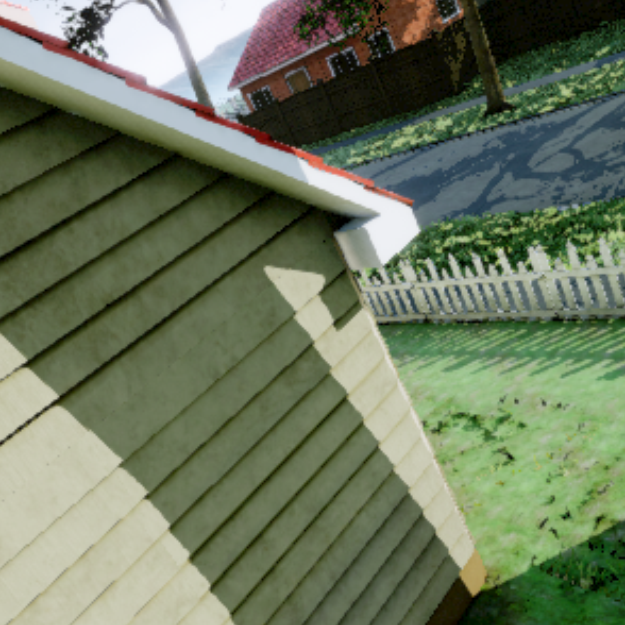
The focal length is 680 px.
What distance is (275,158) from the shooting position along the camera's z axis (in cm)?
407

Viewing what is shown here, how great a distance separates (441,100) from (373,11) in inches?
472

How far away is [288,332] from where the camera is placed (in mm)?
4467

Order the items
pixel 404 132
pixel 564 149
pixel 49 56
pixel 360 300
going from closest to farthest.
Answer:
1. pixel 49 56
2. pixel 360 300
3. pixel 564 149
4. pixel 404 132

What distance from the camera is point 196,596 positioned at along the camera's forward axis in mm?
3911

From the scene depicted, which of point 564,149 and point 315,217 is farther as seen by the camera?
point 564,149

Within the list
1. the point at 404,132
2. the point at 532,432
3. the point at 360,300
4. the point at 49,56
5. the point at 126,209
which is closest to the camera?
the point at 49,56

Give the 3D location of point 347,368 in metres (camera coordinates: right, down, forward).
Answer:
(0.23, 0.40, 4.84)

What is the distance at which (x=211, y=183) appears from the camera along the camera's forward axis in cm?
412

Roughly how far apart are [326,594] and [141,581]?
149 cm

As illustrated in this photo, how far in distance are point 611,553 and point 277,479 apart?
10.1ft

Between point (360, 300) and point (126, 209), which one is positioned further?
point (360, 300)

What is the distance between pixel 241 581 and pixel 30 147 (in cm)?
280

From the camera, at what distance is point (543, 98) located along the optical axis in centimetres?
2101

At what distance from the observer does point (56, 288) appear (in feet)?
11.3

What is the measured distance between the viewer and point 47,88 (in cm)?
325

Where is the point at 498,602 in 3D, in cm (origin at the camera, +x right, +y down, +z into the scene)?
(152, 240, 568)

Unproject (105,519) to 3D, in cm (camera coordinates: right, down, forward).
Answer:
(-112, 111, 354)

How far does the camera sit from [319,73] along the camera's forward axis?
38.6 meters

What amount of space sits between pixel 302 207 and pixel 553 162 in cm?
1264

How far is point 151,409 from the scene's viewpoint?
3757 mm

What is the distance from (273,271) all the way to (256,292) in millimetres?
202

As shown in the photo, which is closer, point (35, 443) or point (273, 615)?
point (35, 443)
